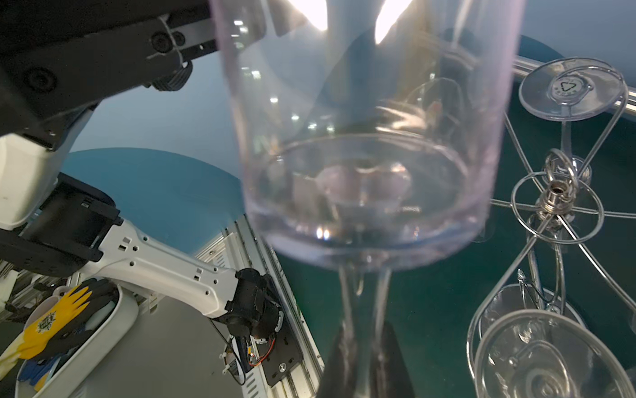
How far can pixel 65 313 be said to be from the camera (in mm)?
770

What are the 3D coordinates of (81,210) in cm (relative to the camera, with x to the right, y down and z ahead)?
(-27.5, 0.9, 40.0)

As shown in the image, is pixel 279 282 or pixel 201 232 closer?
pixel 279 282

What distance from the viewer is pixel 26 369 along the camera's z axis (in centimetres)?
79.3

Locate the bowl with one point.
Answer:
(356, 106)

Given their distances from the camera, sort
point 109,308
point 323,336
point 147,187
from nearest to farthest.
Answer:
point 323,336
point 147,187
point 109,308

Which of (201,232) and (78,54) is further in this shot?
(201,232)

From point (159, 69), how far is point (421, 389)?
508mm

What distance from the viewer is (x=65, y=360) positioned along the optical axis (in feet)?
2.55

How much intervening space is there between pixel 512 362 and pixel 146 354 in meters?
0.79

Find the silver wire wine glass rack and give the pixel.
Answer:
(552, 196)

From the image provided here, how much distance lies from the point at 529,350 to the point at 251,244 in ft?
2.29

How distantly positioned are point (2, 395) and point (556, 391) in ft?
3.93

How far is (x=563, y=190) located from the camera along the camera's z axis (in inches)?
7.32

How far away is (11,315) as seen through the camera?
115.9cm

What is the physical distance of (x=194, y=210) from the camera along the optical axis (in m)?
0.82

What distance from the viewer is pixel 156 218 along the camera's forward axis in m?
0.79

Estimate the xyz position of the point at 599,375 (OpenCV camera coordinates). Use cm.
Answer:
(13.9, 8.1, 14.2)

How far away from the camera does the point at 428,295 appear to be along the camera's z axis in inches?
20.69
